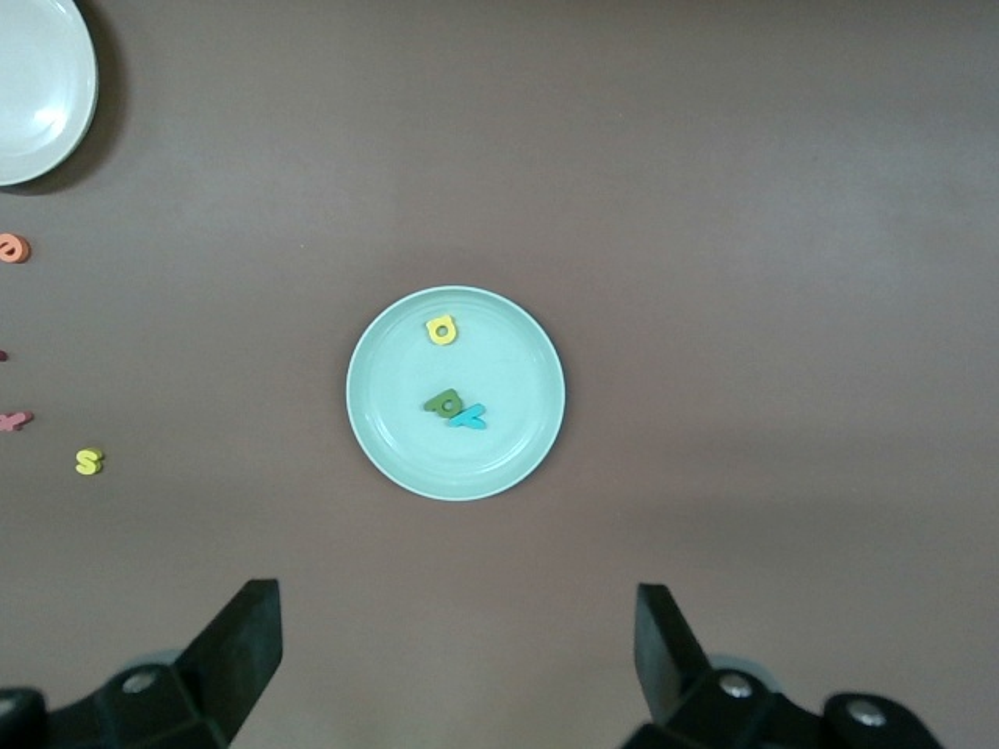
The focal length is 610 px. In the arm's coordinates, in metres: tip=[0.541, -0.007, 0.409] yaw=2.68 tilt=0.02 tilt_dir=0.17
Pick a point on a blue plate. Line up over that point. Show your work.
Blue plate: at (501, 365)
Going straight down, the gripper lands at: (493, 386)
Gap right in the picture: about 0.009 m
Gap up in the picture: about 0.019 m
Picture right, in the arm's axes = (cos(yaw), sin(yaw)) = (cos(2.68), sin(2.68)) = (-0.895, 0.445)
Picture up, in the arm's axes = (-sin(yaw), cos(yaw)) = (-0.445, -0.895)
Move = gap right * picture right + gap up * picture up = 0.009 * (-0.895, 0.445) + 0.019 * (-0.445, -0.895) = (-0.017, -0.013) m
Goal = tip + move = (0.541, -0.007) + (-0.017, -0.013) = (0.524, -0.020) m
Distance to move = sqrt((-0.017)^2 + (-0.013)^2) = 0.021 m
Lined up to begin with (within 0.02 m)? 0.021 >= 0.02, so no
